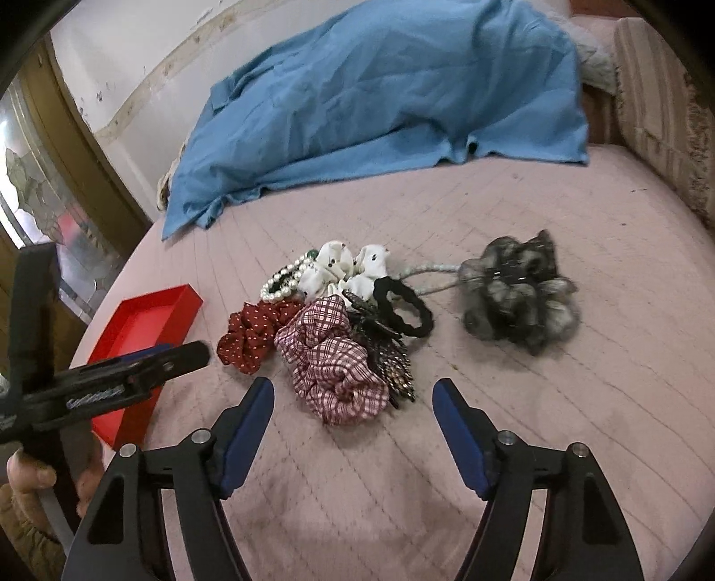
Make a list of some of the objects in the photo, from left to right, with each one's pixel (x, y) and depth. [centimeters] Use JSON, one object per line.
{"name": "red box", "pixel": [166, 316], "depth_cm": 34.3}
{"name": "red polka dot scrunchie", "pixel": [249, 339], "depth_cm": 20.8}
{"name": "pearl hair tie", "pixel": [283, 284], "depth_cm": 24.7}
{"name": "plaid scrunchie", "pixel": [332, 373], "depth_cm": 15.0}
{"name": "white scrunchie", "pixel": [334, 270], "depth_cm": 24.0}
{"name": "black sheer scrunchie", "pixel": [382, 285], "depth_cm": 21.5}
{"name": "black beaded hair clip", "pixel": [388, 358], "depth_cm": 17.6}

